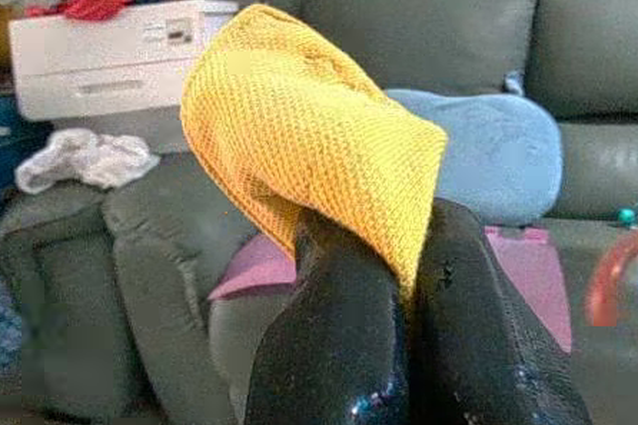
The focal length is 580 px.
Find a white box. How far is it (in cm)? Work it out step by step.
Location: (108, 77)
Endpoints: (123, 9), (134, 135)
Apparent size = √((134 - 123)² + (135 - 9)²) = 126 px
Real size ≈ 22.5 cm
Depth = focal length × real size / apparent size = 580 × 22.5 / 126 = 103.6 cm
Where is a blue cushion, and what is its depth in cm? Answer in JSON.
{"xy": [502, 159], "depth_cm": 117.5}
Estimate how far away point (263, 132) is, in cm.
8.8
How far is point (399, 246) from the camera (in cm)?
7.1
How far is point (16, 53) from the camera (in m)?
1.05
